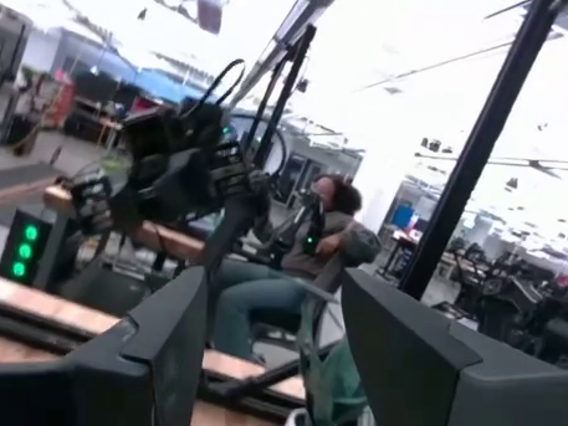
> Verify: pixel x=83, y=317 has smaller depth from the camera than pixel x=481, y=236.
yes
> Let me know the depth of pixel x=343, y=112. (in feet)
Roughly 16.9 feet.
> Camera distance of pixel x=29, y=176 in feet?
I'd say 15.0 feet.
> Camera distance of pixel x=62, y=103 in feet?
Roughly 16.2 feet.
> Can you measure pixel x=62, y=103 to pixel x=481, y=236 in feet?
It's about 17.5 feet.
